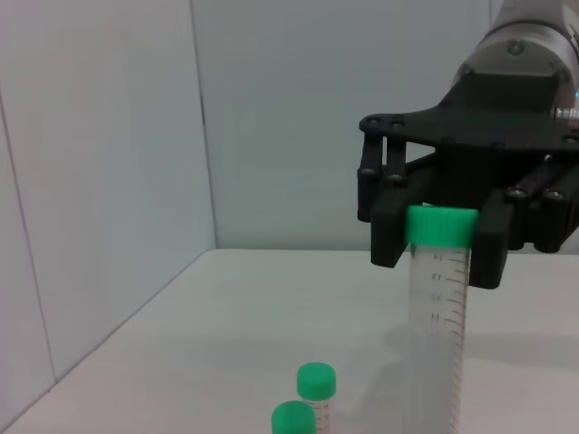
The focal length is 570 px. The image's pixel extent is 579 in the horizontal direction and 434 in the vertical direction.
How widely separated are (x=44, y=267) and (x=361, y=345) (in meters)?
0.30

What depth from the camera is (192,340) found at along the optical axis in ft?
1.92

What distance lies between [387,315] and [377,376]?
0.393 feet

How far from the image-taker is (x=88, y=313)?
0.56m

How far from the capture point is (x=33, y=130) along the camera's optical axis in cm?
47.3

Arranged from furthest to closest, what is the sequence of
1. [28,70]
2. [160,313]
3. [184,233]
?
[184,233] → [160,313] → [28,70]

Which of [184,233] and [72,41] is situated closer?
[72,41]

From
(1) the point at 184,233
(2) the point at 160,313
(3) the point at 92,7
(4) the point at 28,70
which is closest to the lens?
(4) the point at 28,70

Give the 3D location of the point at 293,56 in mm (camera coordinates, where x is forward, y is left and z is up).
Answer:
(744, -5, 207)

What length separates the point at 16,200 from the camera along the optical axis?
0.46 metres

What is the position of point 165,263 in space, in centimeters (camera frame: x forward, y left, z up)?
(70.9, 15.4, -5.7)

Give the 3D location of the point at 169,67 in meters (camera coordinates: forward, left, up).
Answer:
(0.693, 0.144, 0.181)

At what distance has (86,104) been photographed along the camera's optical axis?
538 mm

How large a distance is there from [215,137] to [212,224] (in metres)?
0.13

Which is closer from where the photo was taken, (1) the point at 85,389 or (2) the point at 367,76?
(1) the point at 85,389

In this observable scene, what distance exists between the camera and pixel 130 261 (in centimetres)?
63.0

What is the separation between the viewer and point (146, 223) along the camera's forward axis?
25.97 inches

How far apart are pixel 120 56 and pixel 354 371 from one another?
15.28 inches

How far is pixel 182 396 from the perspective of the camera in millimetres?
487

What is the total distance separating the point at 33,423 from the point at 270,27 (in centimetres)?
52.5

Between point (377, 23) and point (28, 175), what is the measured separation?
0.45 m

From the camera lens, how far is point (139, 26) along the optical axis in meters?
0.62
